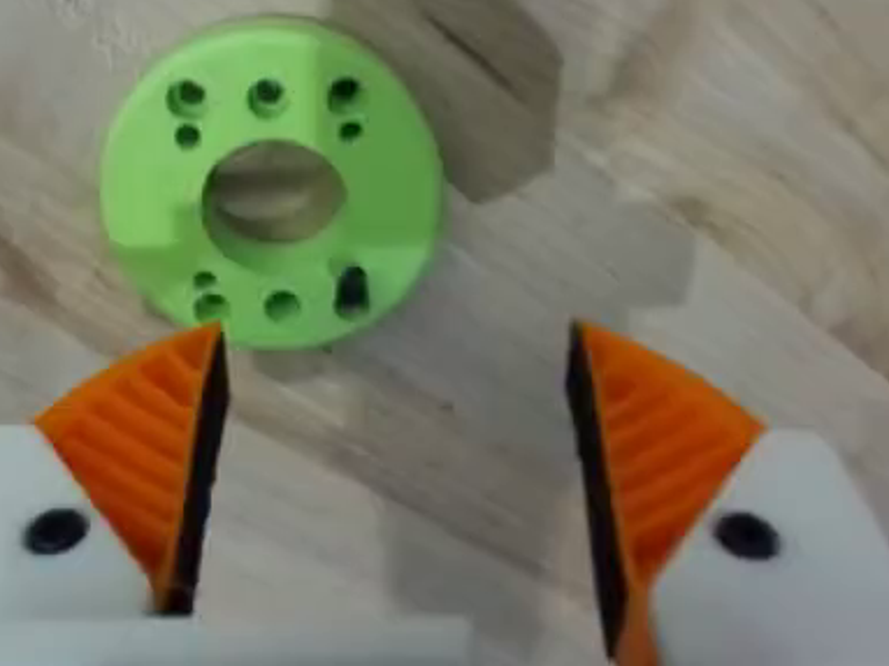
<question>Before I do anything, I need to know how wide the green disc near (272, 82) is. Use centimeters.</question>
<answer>around 8.5 centimeters</answer>
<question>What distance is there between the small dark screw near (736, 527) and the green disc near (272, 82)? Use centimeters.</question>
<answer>around 14.7 centimeters</answer>
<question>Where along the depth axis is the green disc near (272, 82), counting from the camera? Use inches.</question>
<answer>around 8.2 inches</answer>
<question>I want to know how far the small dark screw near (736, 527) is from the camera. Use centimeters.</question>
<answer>around 11.6 centimeters</answer>
